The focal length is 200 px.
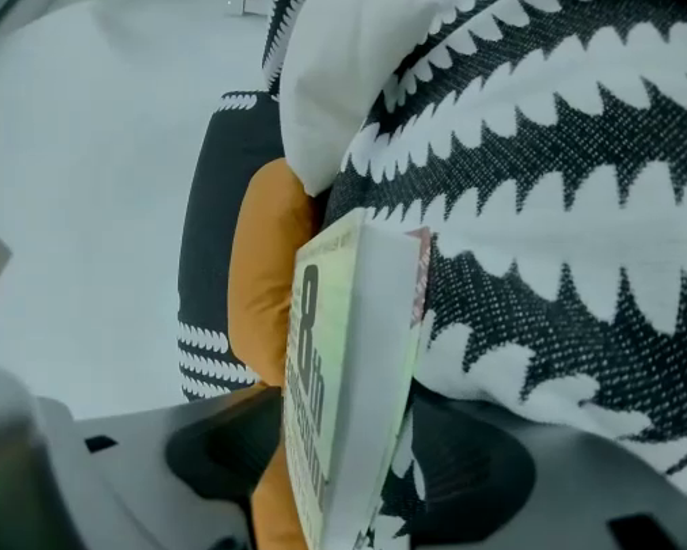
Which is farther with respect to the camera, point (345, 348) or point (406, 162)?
point (406, 162)

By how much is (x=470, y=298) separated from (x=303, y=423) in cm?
12.3

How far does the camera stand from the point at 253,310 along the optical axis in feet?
0.883

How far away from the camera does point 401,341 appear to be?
0.075m

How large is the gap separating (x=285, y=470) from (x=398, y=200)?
386mm

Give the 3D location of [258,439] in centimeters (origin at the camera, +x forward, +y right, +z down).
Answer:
(6.5, -3.5, 6.6)

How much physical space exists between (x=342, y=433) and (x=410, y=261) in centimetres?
8.4

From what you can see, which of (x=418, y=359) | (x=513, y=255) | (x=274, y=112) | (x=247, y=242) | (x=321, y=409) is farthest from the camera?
(x=274, y=112)

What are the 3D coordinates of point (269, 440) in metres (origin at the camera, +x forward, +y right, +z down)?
(0.073, -0.034, 0.074)

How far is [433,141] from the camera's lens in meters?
0.099

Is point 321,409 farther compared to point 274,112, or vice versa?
point 274,112

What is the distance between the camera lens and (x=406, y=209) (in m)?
0.119

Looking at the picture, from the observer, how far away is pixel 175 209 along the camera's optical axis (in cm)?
41.0

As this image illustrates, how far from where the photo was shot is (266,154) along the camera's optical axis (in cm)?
37.9

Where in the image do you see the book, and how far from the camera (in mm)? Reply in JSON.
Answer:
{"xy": [344, 395], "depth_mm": 71}

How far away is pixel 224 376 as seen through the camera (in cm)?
39.6

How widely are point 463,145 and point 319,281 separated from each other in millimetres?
107

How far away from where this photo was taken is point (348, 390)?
7.1 cm
